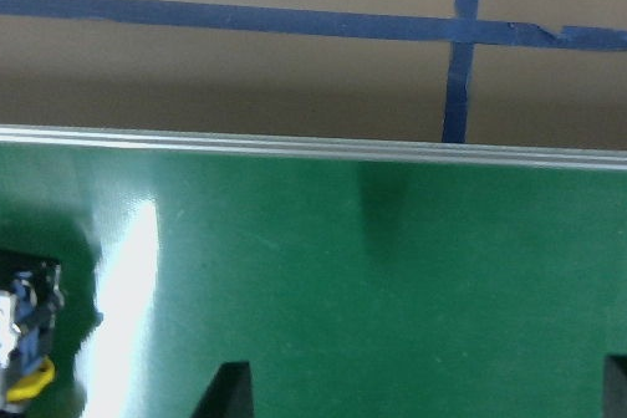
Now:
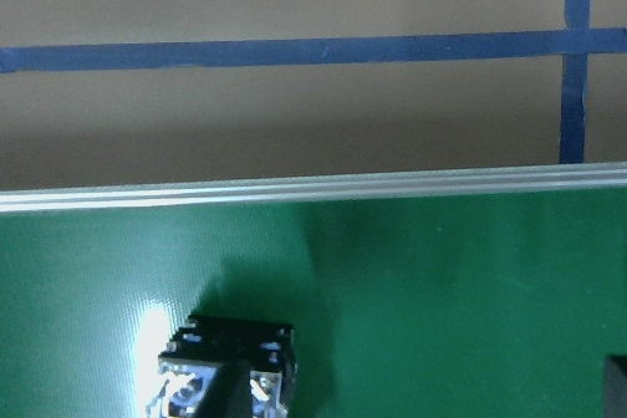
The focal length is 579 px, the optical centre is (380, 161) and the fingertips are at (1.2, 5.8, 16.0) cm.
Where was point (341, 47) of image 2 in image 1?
[244, 15]
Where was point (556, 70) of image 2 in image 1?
[444, 56]
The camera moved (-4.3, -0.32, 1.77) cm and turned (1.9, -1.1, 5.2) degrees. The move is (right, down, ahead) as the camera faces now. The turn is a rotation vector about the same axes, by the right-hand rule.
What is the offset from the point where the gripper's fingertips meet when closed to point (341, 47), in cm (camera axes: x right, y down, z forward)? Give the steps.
In image 1: (244, 15)
Lens distortion: small
Without the rotation = (244, 15) rotated by (-1.9, 1.1, -5.2) degrees = (245, 48)
Parallax in x = 245 - 341 = -96 px
Pixels from centre = 245 - 380 = -135 px
Depth = (focal length * move right - pixels from centre * move ahead) / parallax = (579 * (-4.3) - (-135) * 1.77) / (-96) = (-2489.7 - (-238.95)) / (-96) = -2250.75 / (-96) = 23.4 cm
Right of the camera = (x - centre x) * depth / focal length = (341 - 380) * 23.4 / 579 = -1.6 cm
Down from the camera = (y - centre y) * depth / focal length = (47 - 161) * 23.4 / 579 = -4.6 cm
Offset = (right, down, depth) - fingertips = (-1.6, -4.6, 23.4) - (1.2, 5.8, 16.0) = (-2.8, -10.4, 7.4) cm
Would the fingertips close on that exact spot? no
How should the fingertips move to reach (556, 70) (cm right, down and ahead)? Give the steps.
In image 1: (444, 56)
Lens distortion: small
Without the rotation = (444, 56) rotated by (-1.9, 1.1, -5.2) degrees = (446, 70)
Parallax in x = 446 - 556 = -110 px
Pixels from centre = 446 - 380 = 66 px
Depth = (focal length * move right - pixels from centre * move ahead) / parallax = (579 * (-4.3) - 66 * 1.77) / (-110) = (-2489.7 - 116.82) / (-110) = -2606.52 / (-110) = 23.7 cm
Right of the camera = (x - centre x) * depth / focal length = (556 - 380) * 23.7 / 579 = 7.2 cm
Down from the camera = (y - centre y) * depth / focal length = (70 - 161) * 23.7 / 579 = -3.7 cm
Offset = (right, down, depth) - fingertips = (7.2, -3.7, 23.7) - (1.2, 5.8, 16.0) = (6.0, -9.5, 7.7) cm
Would the fingertips close on that exact spot? no
